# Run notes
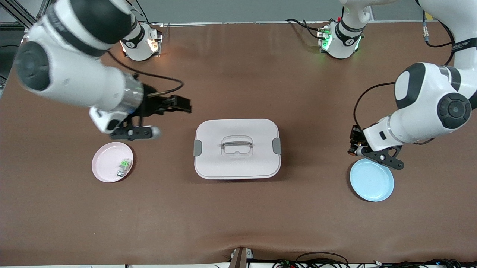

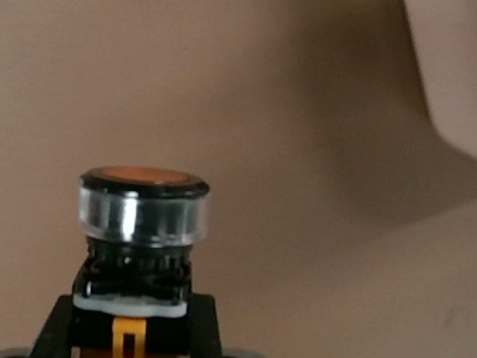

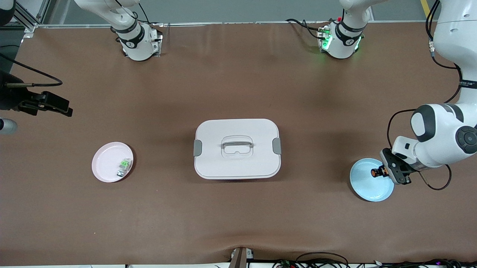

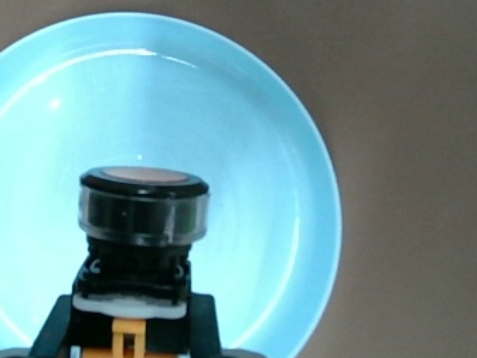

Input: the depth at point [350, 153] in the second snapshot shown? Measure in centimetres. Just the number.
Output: 45.5
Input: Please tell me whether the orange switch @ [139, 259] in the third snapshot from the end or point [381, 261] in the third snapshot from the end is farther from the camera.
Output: point [381, 261] in the third snapshot from the end
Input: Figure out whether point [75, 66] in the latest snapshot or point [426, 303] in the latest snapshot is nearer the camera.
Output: point [75, 66] in the latest snapshot
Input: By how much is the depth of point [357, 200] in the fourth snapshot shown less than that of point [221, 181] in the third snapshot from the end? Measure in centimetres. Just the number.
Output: 17.1
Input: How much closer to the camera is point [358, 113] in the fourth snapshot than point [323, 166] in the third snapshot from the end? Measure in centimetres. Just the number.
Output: 19.5
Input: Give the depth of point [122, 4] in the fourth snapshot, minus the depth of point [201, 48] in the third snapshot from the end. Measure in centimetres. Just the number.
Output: -15.8
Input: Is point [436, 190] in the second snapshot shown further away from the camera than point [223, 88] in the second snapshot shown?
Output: yes
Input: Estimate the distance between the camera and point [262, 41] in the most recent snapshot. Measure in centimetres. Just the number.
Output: 24.9
